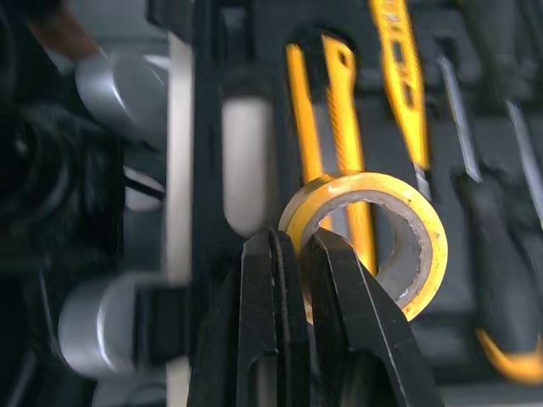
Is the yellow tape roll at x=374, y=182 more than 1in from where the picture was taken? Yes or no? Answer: Yes.
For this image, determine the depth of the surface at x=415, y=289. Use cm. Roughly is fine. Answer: 9cm.
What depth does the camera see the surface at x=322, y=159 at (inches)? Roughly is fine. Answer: 6in.
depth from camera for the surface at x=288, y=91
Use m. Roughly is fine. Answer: 0.17m.
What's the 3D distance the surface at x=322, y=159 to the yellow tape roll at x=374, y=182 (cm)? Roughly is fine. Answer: 7cm.
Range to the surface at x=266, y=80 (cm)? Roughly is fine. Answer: 18cm.
